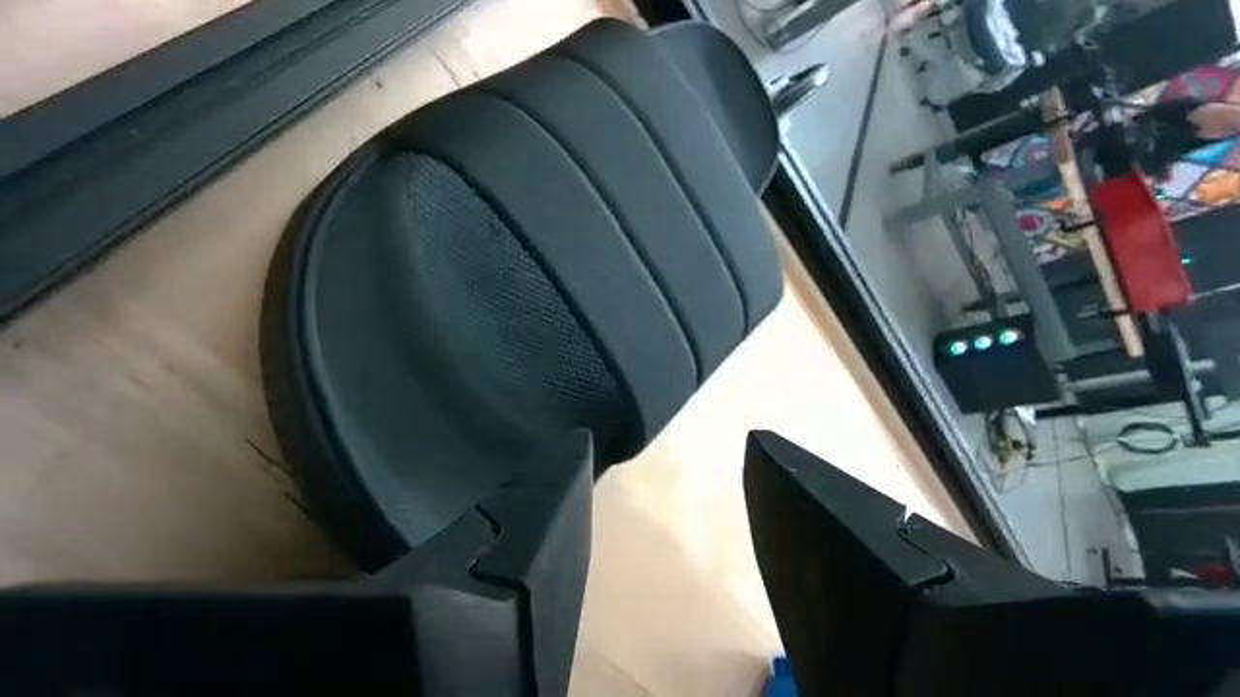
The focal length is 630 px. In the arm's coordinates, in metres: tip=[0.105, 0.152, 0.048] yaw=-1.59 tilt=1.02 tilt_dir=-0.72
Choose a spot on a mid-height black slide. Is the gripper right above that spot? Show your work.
Mid-height black slide: pixel (526, 291)
Spot straight below the gripper: (456, 500)
Gap right in the picture ≈ -0.010 m (as if seen from straight overhead; perspective puts the point's pixel right of the landing spot)
Gap up in the picture ≈ 0.042 m
Picture right, in the arm's axes = (cos(yaw), sin(yaw)) = (cos(-1.59), sin(-1.59)) = (-0.019, -1.000)
Picture up, in the arm's axes = (-sin(yaw), cos(yaw)) = (1.000, -0.019)
Move = gap right × picture right + gap up × picture up = -0.010 × (-0.019, -1.000) + 0.042 × (1.000, -0.019) = (0.042, 0.009) m
Goal = tip + move = (0.105, 0.152) + (0.042, 0.009) = (0.147, 0.161) m
Distance to move = √(0.042² + 0.009²) = 0.043 m
Lined up (within 0.02 m)? 0.043 ≥ 0.02, so no
